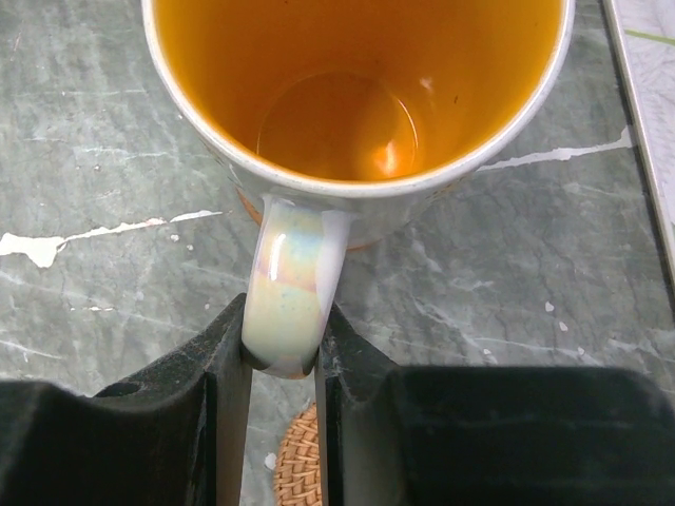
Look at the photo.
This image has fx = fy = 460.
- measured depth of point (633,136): 22 cm
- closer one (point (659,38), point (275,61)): Point (275,61)
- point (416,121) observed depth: 19 cm
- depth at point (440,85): 16 cm
